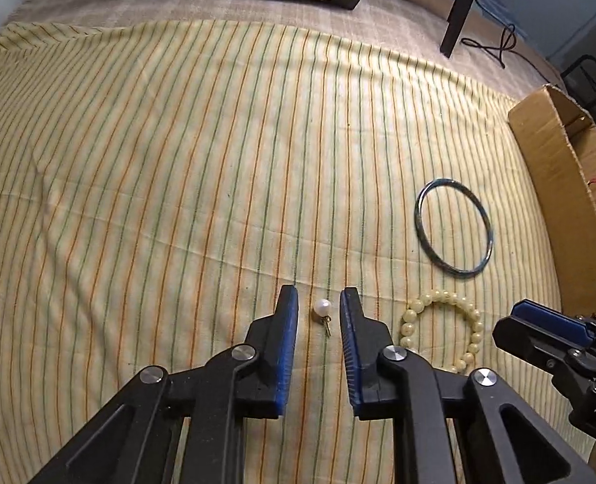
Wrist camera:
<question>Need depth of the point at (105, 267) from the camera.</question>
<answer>About 12.8 cm</answer>
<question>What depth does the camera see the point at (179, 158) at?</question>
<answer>About 15.3 cm</answer>
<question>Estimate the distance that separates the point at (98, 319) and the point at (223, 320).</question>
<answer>About 6.5 cm</answer>
